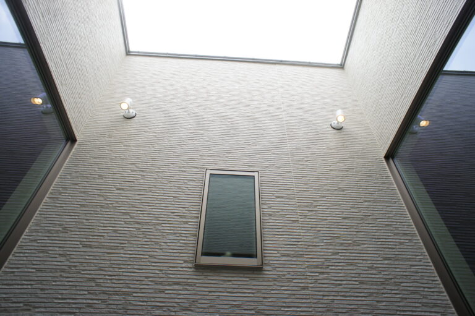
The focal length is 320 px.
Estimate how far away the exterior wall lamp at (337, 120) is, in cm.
284.8
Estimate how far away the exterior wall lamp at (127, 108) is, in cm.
279.2
